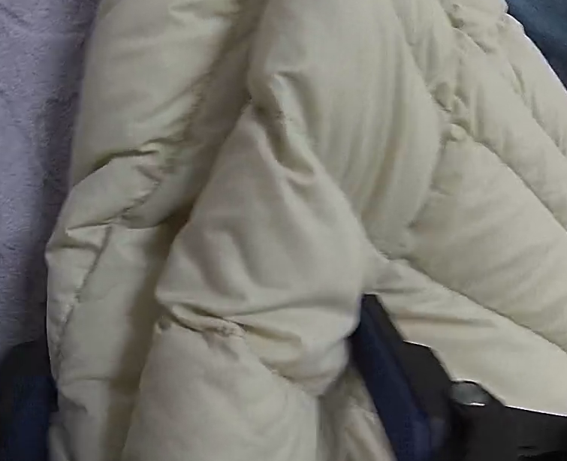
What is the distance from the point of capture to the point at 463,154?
127 millimetres

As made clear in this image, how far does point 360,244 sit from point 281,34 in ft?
0.147

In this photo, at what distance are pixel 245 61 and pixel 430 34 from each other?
0.059 metres

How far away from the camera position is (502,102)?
0.445 feet

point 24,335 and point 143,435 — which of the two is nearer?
point 143,435

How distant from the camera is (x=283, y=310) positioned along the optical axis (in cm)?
8.4

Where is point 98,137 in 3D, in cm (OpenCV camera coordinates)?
(-3.5, -1.7, 8.2)

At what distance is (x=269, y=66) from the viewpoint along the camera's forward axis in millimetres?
79

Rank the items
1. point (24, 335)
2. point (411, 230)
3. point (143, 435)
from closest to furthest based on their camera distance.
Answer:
point (143, 435) → point (24, 335) → point (411, 230)

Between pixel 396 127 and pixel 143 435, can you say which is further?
pixel 396 127

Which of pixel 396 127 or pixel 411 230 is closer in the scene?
pixel 396 127

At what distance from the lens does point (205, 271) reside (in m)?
0.079

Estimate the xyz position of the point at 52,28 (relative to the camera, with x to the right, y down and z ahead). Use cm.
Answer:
(-5.8, -5.1, 9.8)

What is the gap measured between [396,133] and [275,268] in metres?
0.043

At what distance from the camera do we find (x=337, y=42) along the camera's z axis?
83mm

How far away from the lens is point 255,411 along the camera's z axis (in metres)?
0.079

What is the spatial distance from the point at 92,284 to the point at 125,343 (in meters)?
0.013

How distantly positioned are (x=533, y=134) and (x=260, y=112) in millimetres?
114

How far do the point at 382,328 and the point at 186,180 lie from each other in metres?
0.053

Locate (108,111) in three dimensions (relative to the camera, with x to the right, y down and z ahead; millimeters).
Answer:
(-33, -22, 81)

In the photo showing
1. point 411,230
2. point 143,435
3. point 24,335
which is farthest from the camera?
point 411,230

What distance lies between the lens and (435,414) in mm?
77

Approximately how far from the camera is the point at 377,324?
0.101m
